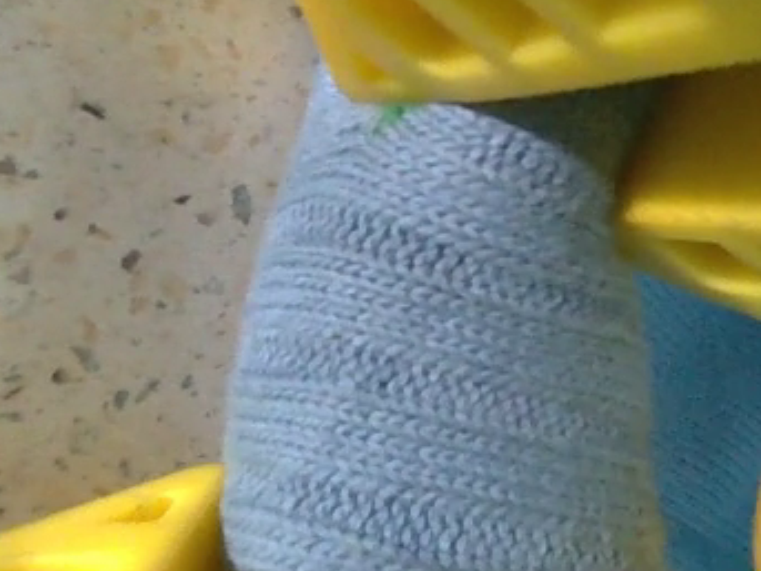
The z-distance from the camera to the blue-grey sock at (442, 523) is 7 centimeters.
